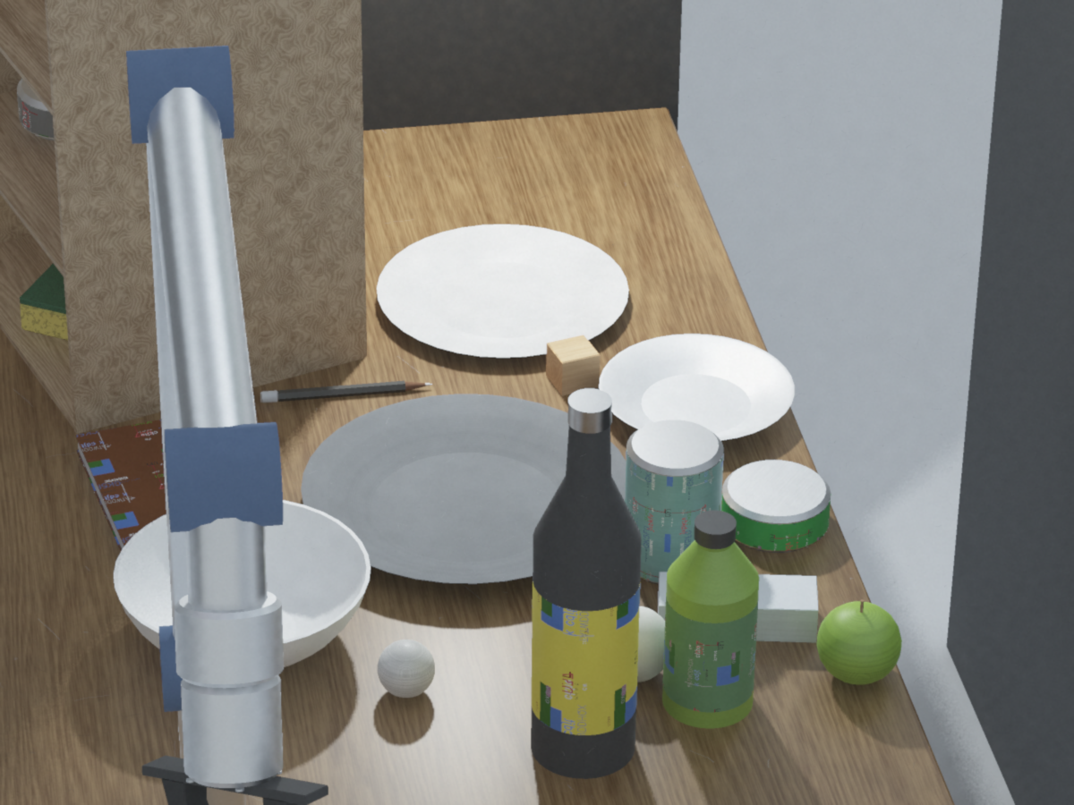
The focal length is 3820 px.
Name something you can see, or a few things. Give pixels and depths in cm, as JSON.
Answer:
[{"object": "plate", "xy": [698, 384], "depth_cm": 316.8}, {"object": "cube", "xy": [572, 365], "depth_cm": 314.3}]

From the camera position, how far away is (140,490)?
301.1 centimetres

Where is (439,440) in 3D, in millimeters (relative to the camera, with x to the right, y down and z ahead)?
(-78, 31, 3087)

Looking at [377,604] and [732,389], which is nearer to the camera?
[377,604]

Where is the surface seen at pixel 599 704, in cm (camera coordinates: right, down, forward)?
(4.4, 21.4, 270.7)

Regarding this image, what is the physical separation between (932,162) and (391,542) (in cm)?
202.3

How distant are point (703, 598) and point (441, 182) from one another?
81.9cm

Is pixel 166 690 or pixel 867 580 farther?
pixel 867 580

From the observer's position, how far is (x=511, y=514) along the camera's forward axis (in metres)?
3.009

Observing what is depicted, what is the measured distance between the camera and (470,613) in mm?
2907

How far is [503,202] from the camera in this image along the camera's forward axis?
341.8 cm

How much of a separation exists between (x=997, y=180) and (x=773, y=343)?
2.837 feet

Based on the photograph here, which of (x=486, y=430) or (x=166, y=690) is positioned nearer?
(x=166, y=690)

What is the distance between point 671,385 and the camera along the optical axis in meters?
3.165

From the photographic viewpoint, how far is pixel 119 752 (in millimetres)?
2763

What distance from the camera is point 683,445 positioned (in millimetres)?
2903

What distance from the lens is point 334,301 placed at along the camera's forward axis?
10.361ft

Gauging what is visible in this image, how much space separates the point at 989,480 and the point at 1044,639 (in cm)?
21.0
